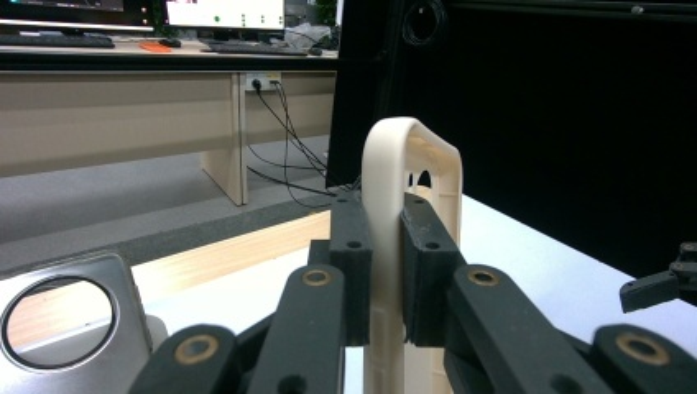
Measured from the camera, is the surface at <36, 117> farther than the case seen at <395, 247>?
A: Yes B: No
Answer: A
How far is the case seen at <395, 247> to the surface at <579, 189>?
A: 1.16 m B: 0.53 m C: 0.78 m
Answer: A
Does the surface at <415, 112> sit beyond the 2.5 m mark from the camera?
A: Yes B: No
Answer: B
What's the distance to the surface at <275, 51> from the camera position?
A: 0.45 m B: 0.86 m C: 1.66 m D: 3.17 m
Answer: C
